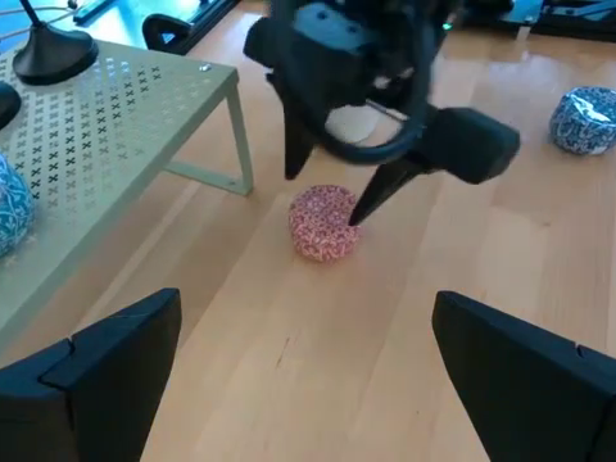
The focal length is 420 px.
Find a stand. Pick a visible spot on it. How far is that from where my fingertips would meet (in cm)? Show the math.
Where the fingertips would meet: pixel (305, 308), depth ~ 11.0 cm
Stand: pixel (59, 53), depth ~ 32.3 cm
Forward = object depth - fingertip depth = 32.3 - 11.0 = 21.3 cm
Right of the fingertips ~ -17.3 cm
Down from the fingertips ~ -16.2 cm
Straight-line distance = sqrt(forward**2 + right**2 + down**2) = sqrt(21.3**2 + (-17.3)**2 + (-16.2)**2) = 31.9 cm
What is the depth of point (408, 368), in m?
0.302
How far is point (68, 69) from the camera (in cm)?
32.1
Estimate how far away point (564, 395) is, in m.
0.065
